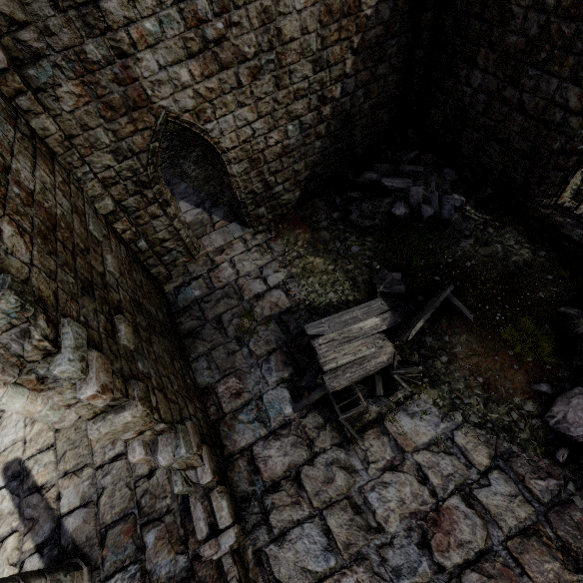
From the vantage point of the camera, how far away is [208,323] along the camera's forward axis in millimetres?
8648

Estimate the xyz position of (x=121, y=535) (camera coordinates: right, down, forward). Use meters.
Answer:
(-3.40, 4.85, 6.42)

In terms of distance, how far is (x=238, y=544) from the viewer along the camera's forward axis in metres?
5.82

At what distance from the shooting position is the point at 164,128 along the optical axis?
6.87 meters

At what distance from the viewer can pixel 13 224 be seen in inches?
150

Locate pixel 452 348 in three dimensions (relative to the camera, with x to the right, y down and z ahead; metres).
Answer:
(3.52, 1.24, 7.13)

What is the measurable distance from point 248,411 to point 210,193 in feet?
26.6

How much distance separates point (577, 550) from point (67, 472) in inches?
384

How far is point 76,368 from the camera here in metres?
3.66

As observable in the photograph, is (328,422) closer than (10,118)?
No

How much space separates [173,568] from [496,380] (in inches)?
282

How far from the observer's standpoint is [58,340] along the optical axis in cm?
365

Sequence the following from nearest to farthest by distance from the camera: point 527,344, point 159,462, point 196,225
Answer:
point 159,462 → point 527,344 → point 196,225

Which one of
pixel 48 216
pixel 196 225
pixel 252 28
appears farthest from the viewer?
pixel 196 225

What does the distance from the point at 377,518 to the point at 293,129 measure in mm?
8806

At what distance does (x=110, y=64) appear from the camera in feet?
18.6

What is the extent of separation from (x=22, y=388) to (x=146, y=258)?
3.97 metres

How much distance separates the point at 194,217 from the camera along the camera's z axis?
36.5 ft

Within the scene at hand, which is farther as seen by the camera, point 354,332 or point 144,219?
point 144,219

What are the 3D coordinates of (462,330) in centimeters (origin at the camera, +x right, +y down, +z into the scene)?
(381, 86, 726)

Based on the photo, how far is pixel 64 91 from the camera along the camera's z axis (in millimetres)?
5637

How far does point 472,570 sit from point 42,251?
315 inches

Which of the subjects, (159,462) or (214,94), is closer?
(159,462)
